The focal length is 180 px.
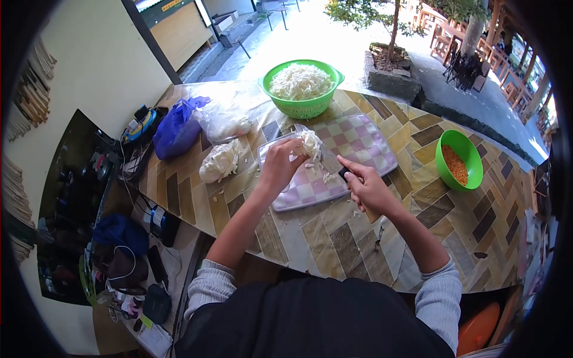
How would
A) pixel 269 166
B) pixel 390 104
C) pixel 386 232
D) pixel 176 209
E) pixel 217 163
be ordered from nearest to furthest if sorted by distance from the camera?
pixel 269 166, pixel 386 232, pixel 217 163, pixel 176 209, pixel 390 104

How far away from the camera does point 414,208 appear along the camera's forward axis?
1.274 feet

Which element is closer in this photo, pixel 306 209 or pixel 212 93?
pixel 306 209

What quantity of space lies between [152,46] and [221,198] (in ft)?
3.188

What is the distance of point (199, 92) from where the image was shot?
2.413 ft

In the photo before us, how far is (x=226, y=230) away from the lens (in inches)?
12.61

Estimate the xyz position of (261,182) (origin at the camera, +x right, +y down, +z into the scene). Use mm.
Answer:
(-43, 15, 345)

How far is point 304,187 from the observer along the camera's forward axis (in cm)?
45.3

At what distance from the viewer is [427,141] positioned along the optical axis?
18.28 inches

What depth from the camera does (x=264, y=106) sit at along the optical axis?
2.029 feet

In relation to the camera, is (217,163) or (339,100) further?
(339,100)

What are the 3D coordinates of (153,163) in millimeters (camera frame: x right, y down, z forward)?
(-529, -43, 601)

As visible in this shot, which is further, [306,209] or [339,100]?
[339,100]

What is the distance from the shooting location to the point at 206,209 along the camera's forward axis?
0.479 metres

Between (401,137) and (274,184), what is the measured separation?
434 mm

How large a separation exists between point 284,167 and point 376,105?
0.435 m

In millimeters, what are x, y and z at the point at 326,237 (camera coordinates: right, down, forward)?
(97, 147, 402)

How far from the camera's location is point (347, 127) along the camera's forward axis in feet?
1.649

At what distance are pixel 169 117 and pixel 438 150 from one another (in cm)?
77.7

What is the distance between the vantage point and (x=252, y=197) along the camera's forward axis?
0.338m

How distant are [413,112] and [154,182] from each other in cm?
98.5

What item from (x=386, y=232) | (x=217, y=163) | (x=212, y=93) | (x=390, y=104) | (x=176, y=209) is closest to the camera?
(x=386, y=232)

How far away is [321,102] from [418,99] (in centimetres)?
241.8
